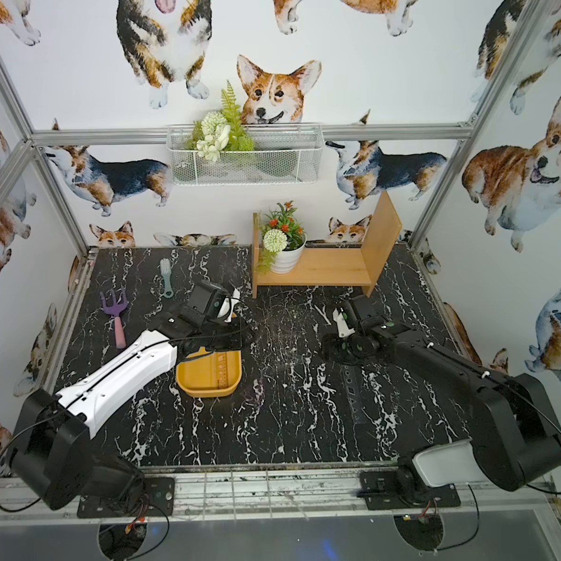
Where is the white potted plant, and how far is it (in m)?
(286, 260), 0.988 m
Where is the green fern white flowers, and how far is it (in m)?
(218, 133), 0.803 m
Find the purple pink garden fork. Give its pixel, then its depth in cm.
(116, 306), 108.1 cm
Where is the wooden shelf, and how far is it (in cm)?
(318, 266), 107.9 cm
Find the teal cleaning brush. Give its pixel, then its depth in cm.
(165, 265), 118.0 cm
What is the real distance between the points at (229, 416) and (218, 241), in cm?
62.5
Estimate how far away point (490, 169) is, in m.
0.925
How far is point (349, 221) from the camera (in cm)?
121.9
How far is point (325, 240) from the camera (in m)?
1.279
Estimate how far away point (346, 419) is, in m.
0.862
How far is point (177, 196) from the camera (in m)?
1.119
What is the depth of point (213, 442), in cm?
82.7
